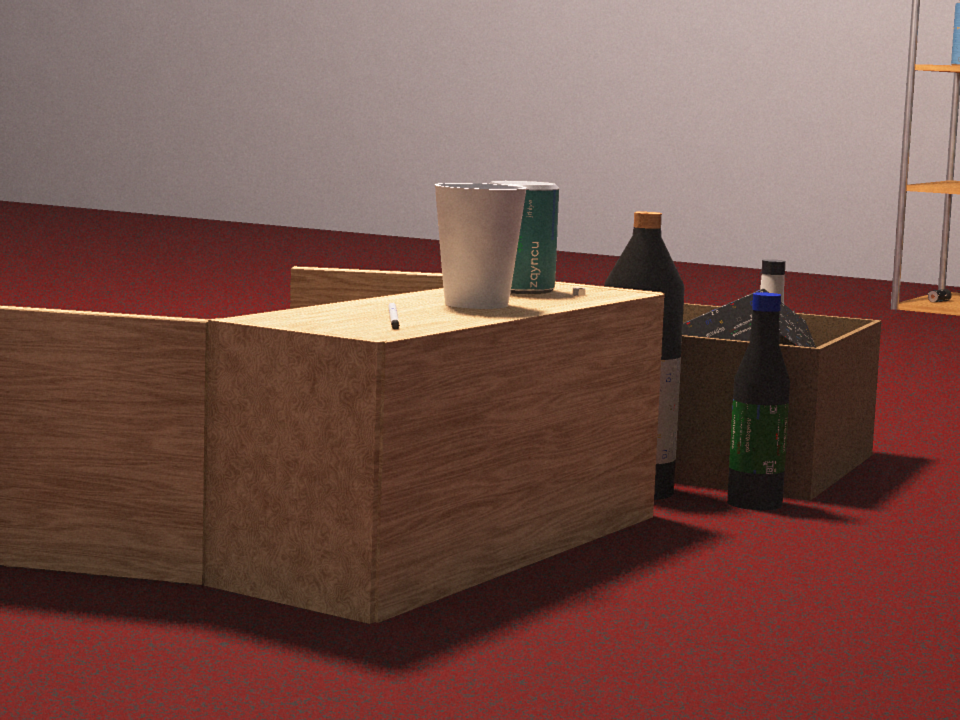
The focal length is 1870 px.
The cup at (478,242) appears at a camera distance of 1.7 meters.
The camera is separated from the bottle at (760,414) by 2.0 meters.
The picture puts the surface at (693,295) at a depth of 4.0 meters.
The depth of the surface at (404,358) is 1.5 meters.
Between the surface at (159,9) and the surface at (424,300), the one closer to the camera is the surface at (424,300).
Seen from the camera, the surface at (118,414) lies at a depth of 1.6 meters.
The straight-line distance between the cup at (478,242) and the bottle at (760,414) is 0.4 meters.
